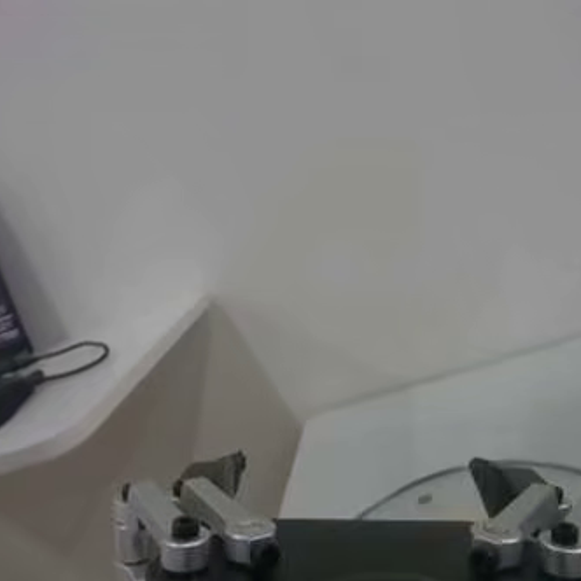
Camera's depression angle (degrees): 13
